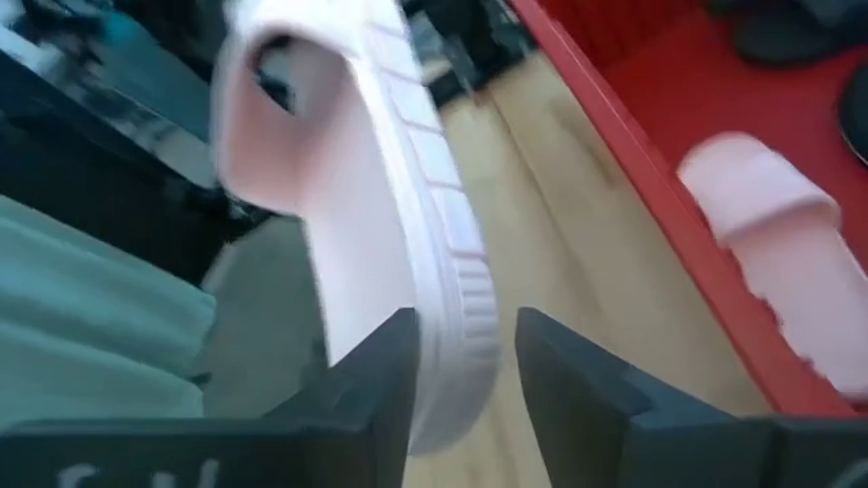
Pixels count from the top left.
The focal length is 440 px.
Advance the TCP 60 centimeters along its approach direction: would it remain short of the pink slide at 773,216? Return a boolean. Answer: False
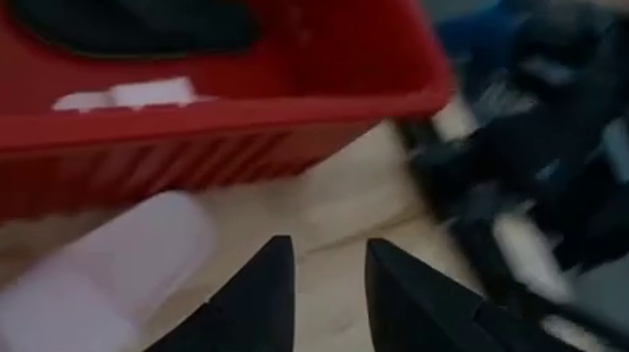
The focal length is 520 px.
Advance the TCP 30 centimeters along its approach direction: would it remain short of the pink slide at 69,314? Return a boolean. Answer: False
